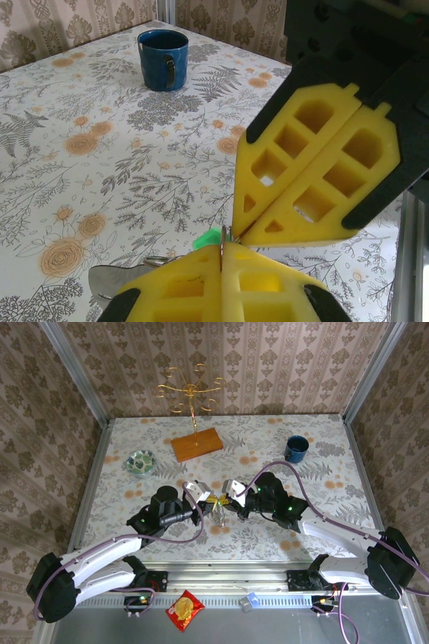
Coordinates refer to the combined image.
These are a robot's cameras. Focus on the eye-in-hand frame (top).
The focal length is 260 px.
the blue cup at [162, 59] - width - 3.3 inches
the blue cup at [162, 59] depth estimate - 17.3 inches
